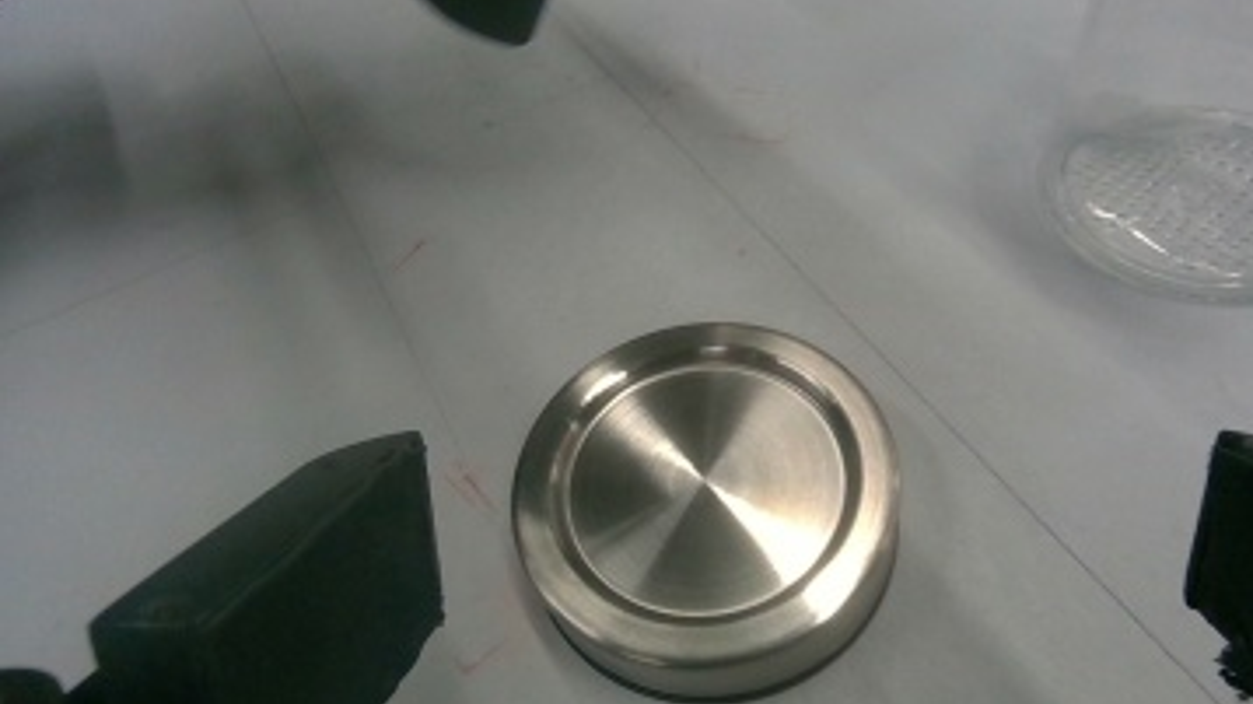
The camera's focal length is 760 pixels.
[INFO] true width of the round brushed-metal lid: 7 cm
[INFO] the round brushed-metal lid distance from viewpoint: 14 cm
